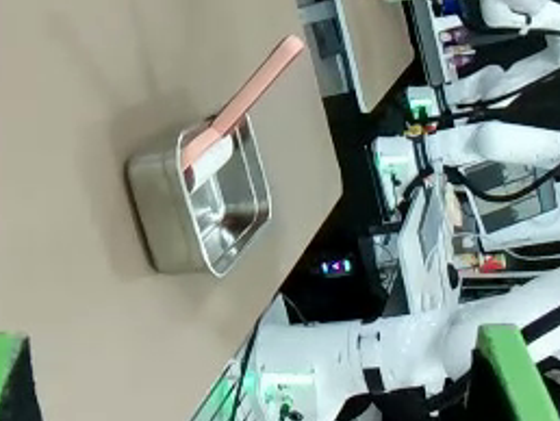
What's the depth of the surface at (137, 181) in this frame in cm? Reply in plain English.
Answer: The camera is 63.0 cm from the surface at (137, 181).
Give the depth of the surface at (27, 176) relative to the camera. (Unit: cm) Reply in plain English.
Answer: Close to 51.3 cm.
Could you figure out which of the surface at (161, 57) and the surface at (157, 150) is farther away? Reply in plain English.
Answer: The surface at (161, 57) is the more distant one.
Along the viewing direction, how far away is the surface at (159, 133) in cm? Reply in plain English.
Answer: It's about 70.7 cm away.
